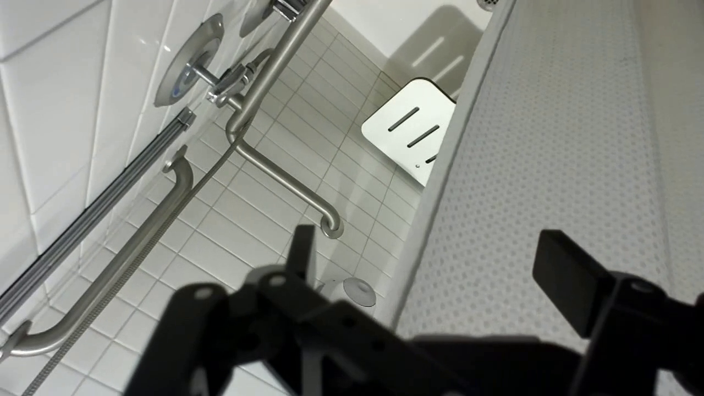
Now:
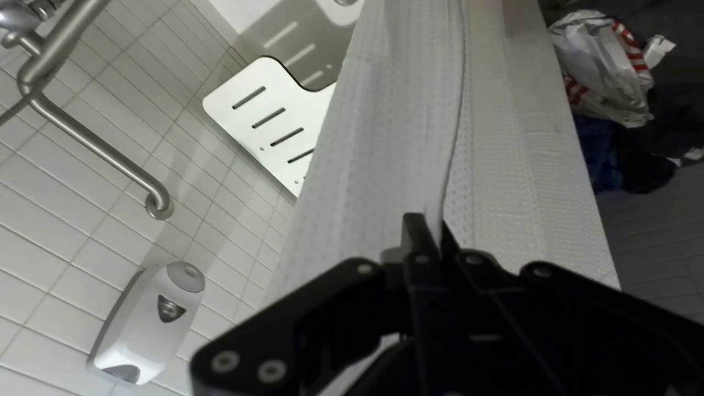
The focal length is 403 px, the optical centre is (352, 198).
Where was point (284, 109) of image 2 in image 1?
[438, 126]
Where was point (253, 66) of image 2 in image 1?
[406, 89]
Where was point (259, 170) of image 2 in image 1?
[416, 186]
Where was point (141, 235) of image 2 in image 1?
[319, 252]
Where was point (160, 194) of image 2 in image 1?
[332, 215]
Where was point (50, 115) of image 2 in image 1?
[248, 155]
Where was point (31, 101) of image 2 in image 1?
[236, 147]
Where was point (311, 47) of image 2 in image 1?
[459, 58]
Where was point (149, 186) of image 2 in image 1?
[323, 208]
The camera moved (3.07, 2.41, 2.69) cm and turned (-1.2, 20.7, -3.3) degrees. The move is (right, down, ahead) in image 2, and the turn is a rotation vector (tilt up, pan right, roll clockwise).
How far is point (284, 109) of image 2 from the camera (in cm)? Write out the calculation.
In image 1: (438, 126)
Lens distortion: small
Corrected for the turn = (438, 126) rotated by (1.2, -20.7, 3.3) degrees = (295, 119)
Parallax in x = 295 - 284 = 11 px
Pixels from centre = 295 - 352 = -57 px
Depth = (focal length * move right - pixels from centre * move ahead) / parallax = (403 * 3.07 - (-57) * 2.69) / 11 = (1237.21 - (-153.33)) / 11 = 1390.54 / 11 = 126.4 cm
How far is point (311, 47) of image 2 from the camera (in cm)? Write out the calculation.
In image 1: (459, 58)
Lens distortion: small
Corrected for the turn = (459, 58) rotated by (1.2, -20.7, 3.3) degrees = (319, 55)
Parallax in x = 319 - 311 = 8 px, too small to triangulate
Depth by eye ≈ 164.8 cm
